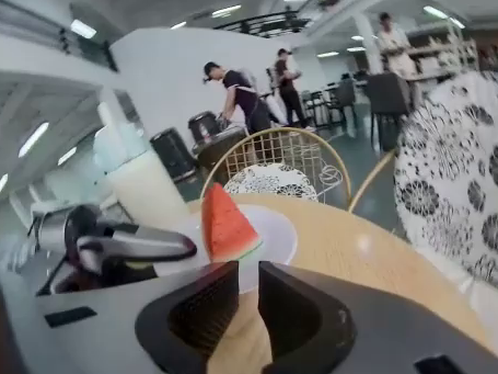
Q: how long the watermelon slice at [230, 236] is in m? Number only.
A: 0.063
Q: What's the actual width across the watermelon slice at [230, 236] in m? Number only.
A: 0.044
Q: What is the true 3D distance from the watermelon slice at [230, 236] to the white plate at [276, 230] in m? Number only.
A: 0.051
